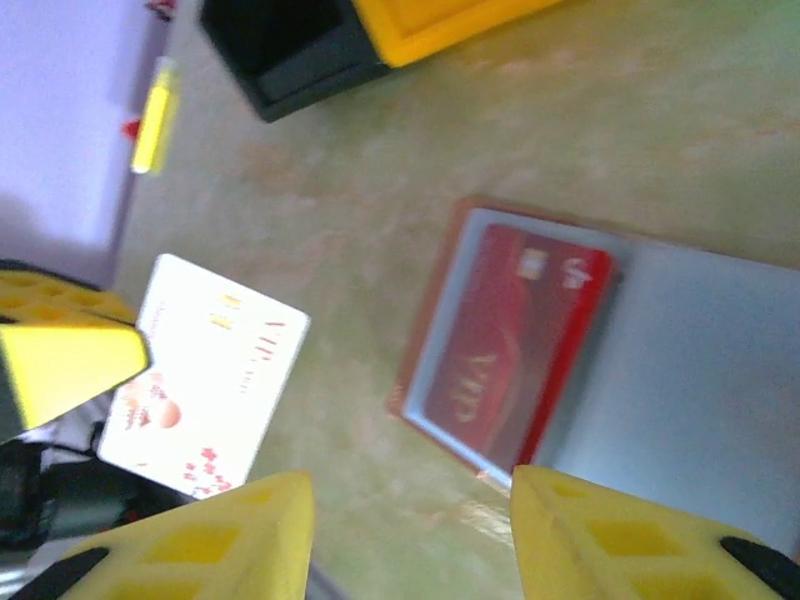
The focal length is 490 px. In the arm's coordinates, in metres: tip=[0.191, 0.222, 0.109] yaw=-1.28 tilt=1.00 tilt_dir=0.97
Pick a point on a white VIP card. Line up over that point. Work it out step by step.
White VIP card: pixel (188, 424)
Spot straight below the gripper: (600, 467)
Gap right in the picture ~ -0.114 m
Gap up in the picture ~ 0.016 m
Picture right, in the arm's axes = (cos(yaw), sin(yaw)) = (cos(-1.28), sin(-1.28)) = (0.287, -0.958)
Picture up, in the arm's axes = (-sin(yaw), cos(yaw)) = (0.958, 0.287)
Move = gap right * picture right + gap up * picture up = -0.114 * (0.287, -0.958) + 0.016 * (0.958, 0.287) = (-0.017, 0.114) m
Target = tip + move = (0.191, 0.222) + (-0.017, 0.114) = (0.174, 0.336) m
Distance to move = sqrt((-0.017)**2 + 0.114**2) = 0.115 m
Lined up before the move (within 0.02 m)? 0.115 >= 0.02, so no
